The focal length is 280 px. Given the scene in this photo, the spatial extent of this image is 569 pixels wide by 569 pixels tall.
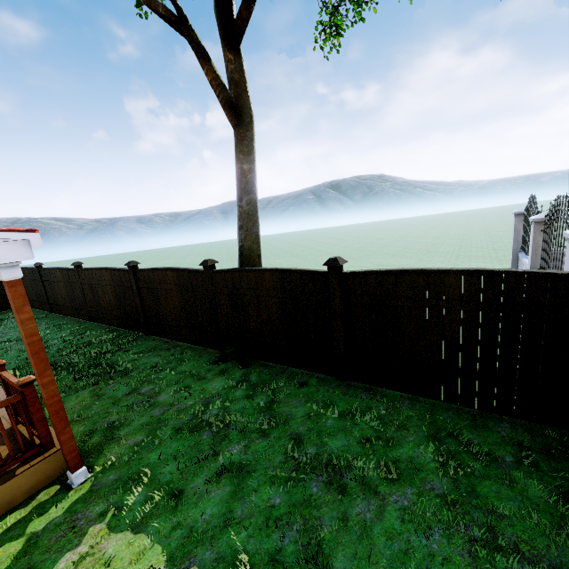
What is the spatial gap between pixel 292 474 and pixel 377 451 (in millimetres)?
1110

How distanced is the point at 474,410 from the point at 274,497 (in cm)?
305

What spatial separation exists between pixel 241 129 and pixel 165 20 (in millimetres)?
2253

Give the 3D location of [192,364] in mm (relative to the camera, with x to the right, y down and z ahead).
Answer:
(-2071, 1811, 6402)

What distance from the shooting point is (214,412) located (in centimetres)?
468

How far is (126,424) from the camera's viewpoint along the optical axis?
4.59 metres

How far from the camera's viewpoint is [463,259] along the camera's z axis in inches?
604

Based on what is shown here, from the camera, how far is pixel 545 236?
632 centimetres

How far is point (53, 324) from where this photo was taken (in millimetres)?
10867

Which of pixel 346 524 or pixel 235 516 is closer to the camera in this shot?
pixel 346 524

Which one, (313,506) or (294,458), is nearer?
(313,506)

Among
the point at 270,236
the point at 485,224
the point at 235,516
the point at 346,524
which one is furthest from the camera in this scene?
the point at 270,236

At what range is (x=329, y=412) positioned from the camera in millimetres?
4336

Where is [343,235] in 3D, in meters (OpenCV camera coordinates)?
(7.97, -6.66, 38.38)

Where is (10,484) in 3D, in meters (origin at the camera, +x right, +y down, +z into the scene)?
(-3.24, 2.36, 3.37)

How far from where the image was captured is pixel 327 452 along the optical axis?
366cm

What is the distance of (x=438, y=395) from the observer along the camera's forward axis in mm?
4336

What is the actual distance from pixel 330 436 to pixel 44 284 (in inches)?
547

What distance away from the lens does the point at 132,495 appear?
3.37m

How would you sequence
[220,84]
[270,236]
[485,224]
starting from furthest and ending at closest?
[270,236] → [485,224] → [220,84]

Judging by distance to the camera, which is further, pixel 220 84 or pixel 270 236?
pixel 270 236

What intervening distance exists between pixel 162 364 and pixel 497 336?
6398 mm

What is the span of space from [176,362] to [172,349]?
0.71 meters
